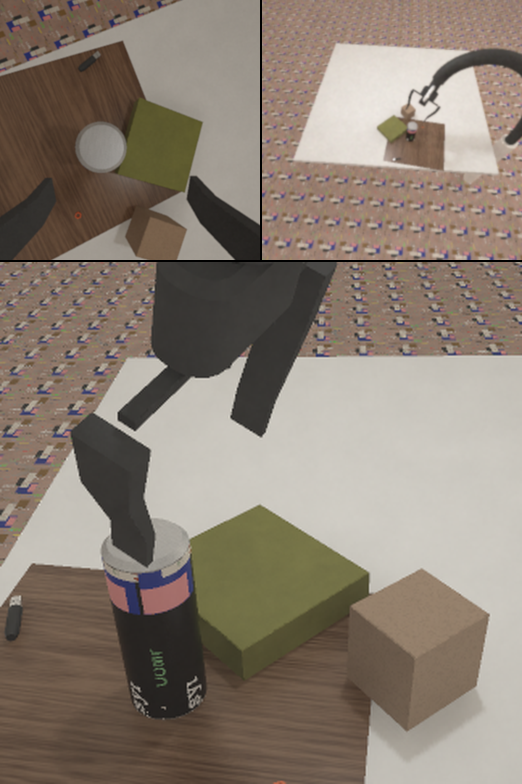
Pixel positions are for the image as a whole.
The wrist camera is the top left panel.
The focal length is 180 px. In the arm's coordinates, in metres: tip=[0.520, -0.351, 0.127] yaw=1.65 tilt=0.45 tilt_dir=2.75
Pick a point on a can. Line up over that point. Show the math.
Can: pixel (100, 147)
Where the gripper would land: (99, 171)
Gap right in the picture: about -0.011 m
Gap up in the picture: about 0.035 m
Picture right, in the arm's axes = (cos(yaw), sin(yaw)) = (cos(1.65), sin(1.65)) = (-0.079, 0.997)
Picture up, in the arm's axes = (-sin(yaw), cos(yaw)) = (-0.997, -0.079)
Move = gap right * picture right + gap up * picture up = -0.011 * (-0.079, 0.997) + 0.035 * (-0.997, -0.079) = (-0.034, -0.014) m
New position = tip + move = (0.520, -0.351) + (-0.034, -0.014) = (0.486, -0.365) m
Length of the move = sqrt((-0.034)^2 + (-0.014)^2) = 0.037 m
Lined up to begin with (within 0.02 m)? 0.037 >= 0.02, so no
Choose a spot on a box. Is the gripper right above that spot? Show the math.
Box: pixel (159, 145)
Where the gripper would land: (99, 171)
Gap right in the picture: about 0.102 m
Gap up in the picture: about 0.042 m
Picture right, in the arm's axes = (cos(yaw), sin(yaw)) = (cos(1.65), sin(1.65)) = (-0.079, 0.997)
Picture up, in the arm's axes = (-sin(yaw), cos(yaw)) = (-0.997, -0.079)
Move = gap right * picture right + gap up * picture up = 0.102 * (-0.079, 0.997) + 0.042 * (-0.997, -0.079) = (-0.050, 0.098) m
New position = tip + move = (0.520, -0.351) + (-0.050, 0.098) = (0.470, -0.253) m
Length of the move = sqrt((-0.050)^2 + 0.098^2) = 0.110 m
Lined up (within 0.02 m)? 0.110 >= 0.02, so no
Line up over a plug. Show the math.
Plug: pixel (89, 61)
Where the gripper would land: (99, 171)
Gap right in the picture: about -0.015 m
Gap up in the picture: about 0.186 m
Picture right, in the arm's axes = (cos(yaw), sin(yaw)) = (cos(1.65), sin(1.65)) = (-0.079, 0.997)
Picture up, in the arm's axes = (-sin(yaw), cos(yaw)) = (-0.997, -0.079)
Move = gap right * picture right + gap up * picture up = -0.015 * (-0.079, 0.997) + 0.186 * (-0.997, -0.079) = (-0.184, -0.030) m
New position = tip + move = (0.520, -0.351) + (-0.184, -0.030) = (0.336, -0.381) m
Length of the move = sqrt((-0.184)^2 + (-0.030)^2) = 0.186 m
Lined up to begin with (within 0.02 m)? 0.186 >= 0.02, so no
